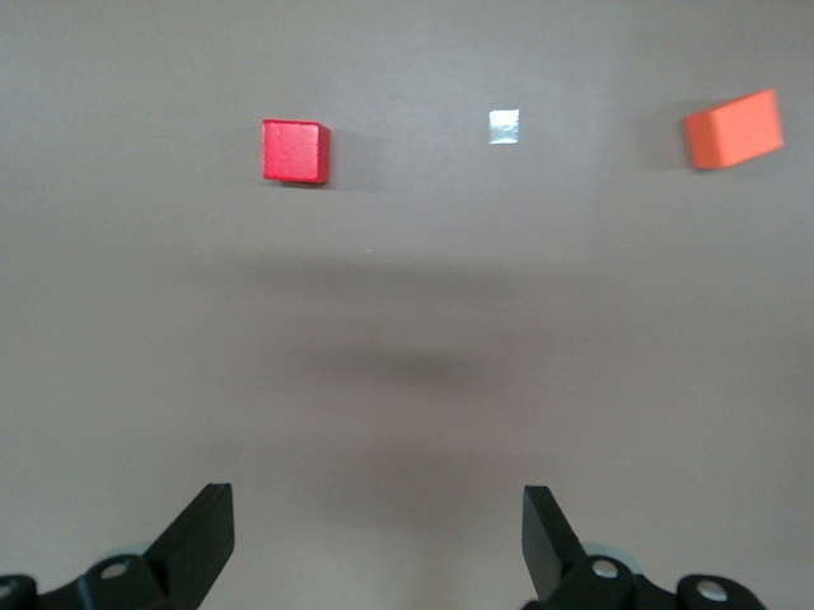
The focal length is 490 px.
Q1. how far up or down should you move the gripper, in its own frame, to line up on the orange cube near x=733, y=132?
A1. Up: 18.9 centimetres

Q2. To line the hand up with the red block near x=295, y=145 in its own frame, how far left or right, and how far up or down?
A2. Left: 8.9 centimetres, up: 18.1 centimetres

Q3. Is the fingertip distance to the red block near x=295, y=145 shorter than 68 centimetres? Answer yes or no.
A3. Yes

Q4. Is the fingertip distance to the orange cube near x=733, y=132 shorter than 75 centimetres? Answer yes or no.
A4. Yes

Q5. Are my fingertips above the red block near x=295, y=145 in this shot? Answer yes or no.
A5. No

